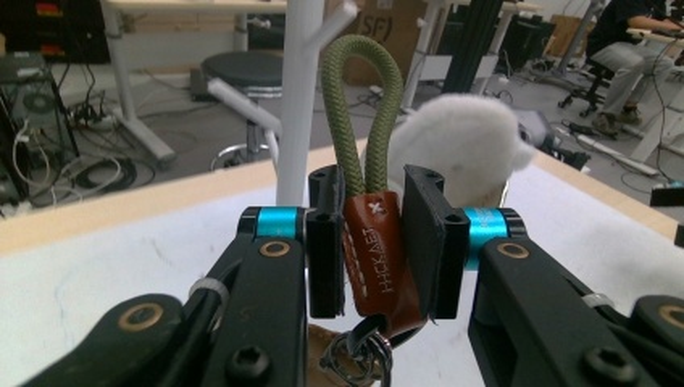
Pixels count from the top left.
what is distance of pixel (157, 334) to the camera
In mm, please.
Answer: Roughly 54 mm.
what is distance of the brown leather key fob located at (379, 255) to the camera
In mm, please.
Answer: Roughly 101 mm.
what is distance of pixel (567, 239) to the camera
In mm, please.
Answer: Roughly 411 mm.
